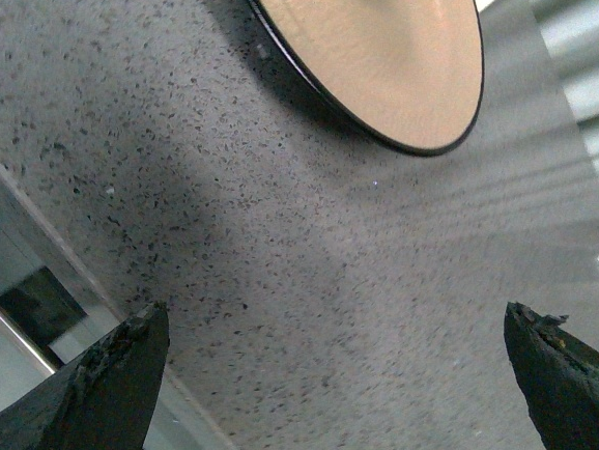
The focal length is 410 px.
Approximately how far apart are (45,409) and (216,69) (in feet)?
0.547

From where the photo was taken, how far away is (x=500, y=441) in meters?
0.305

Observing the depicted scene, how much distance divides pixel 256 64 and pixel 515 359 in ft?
0.585

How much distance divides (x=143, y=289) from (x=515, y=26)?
0.554 m

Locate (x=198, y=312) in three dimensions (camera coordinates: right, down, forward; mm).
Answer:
(-41, 36, 168)

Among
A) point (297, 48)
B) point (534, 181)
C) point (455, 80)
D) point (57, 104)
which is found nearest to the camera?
point (57, 104)

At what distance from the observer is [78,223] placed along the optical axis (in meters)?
0.144

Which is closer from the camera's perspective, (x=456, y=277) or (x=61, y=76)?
(x=61, y=76)

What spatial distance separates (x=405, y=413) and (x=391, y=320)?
0.053 metres

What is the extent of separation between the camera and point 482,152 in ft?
1.236

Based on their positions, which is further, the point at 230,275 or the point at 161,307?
the point at 230,275

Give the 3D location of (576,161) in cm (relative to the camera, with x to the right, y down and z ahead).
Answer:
(38.7, -8.9, 57.5)

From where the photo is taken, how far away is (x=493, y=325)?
0.331 m

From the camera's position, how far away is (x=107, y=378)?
74 mm

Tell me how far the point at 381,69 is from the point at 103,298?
0.643 ft

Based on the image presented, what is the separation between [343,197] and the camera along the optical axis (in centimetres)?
23.9

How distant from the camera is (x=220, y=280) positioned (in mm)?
177

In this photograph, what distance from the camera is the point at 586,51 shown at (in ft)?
1.900

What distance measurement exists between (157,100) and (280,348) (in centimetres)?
12.3

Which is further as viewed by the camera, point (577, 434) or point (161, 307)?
point (161, 307)

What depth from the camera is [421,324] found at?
0.267m

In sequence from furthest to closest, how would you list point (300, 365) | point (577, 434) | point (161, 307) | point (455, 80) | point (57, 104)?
point (455, 80) > point (300, 365) > point (57, 104) > point (161, 307) > point (577, 434)

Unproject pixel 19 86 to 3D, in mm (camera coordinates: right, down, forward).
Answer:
(-97, -48, 140)
